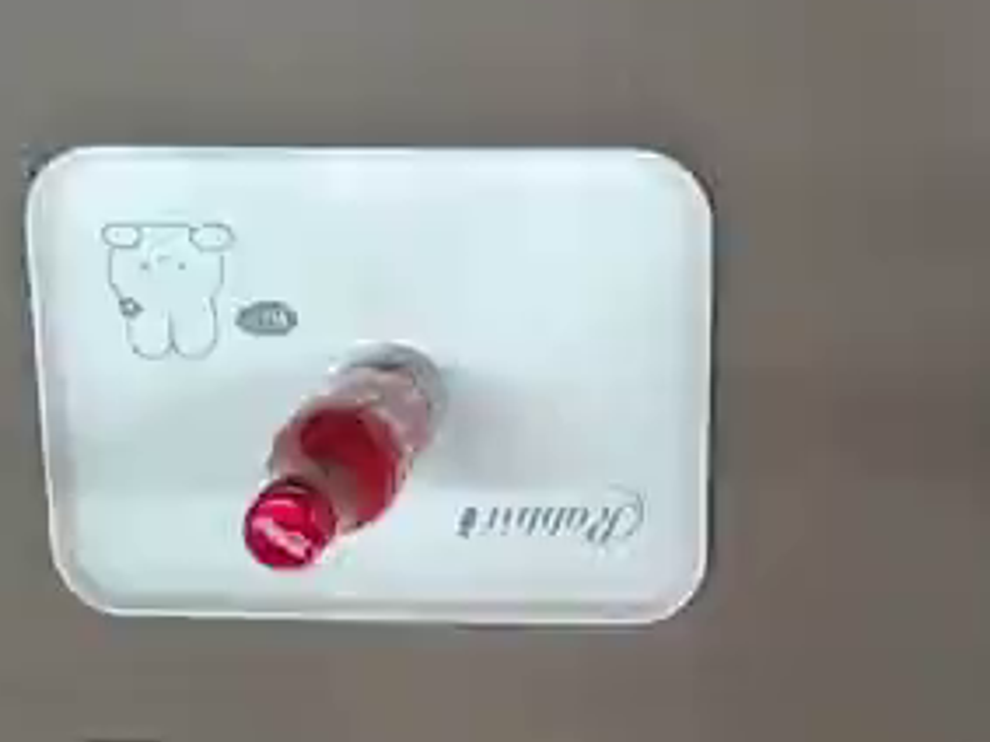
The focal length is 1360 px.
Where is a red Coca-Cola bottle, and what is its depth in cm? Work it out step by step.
Pixel: (344, 449)
Edge pixels: (296, 413), (387, 505)
Apparent size = sqrt((387 - 296)^2 + (505 - 413)^2) = 129 px
Physical size: about 5.0 cm
Distance from the camera = focal length * physical size / apparent size = 1360 * 5.0 / 129 = 52.7 cm
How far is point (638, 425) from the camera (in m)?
0.62
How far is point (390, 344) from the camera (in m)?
0.62
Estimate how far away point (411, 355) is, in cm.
61.9
